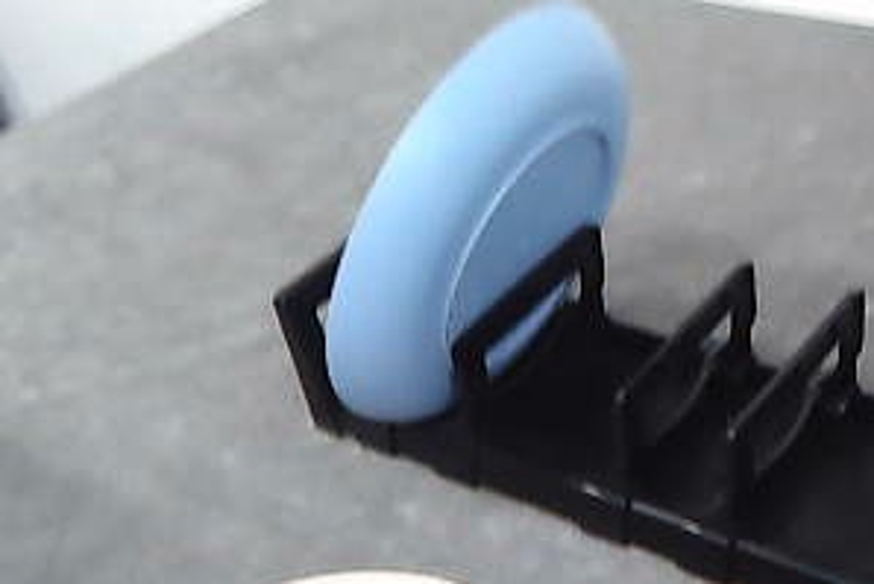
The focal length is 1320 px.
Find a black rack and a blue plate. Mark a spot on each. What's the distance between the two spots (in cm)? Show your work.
Black rack: at (819, 494), depth: about 55.5 cm
Blue plate: at (500, 168), depth: about 51.6 cm
Difference across the image: about 18.5 cm
Depth difference = 55.5 - 51.6 = 3.9 cm
Straight-line distance = sqrt(difference across the image^2 + depth difference^2) = sqrt(18.5^2 + 3.9^2) = 18.9 cm
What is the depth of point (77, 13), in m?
1.563
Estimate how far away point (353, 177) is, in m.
0.850
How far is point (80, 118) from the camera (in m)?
0.982
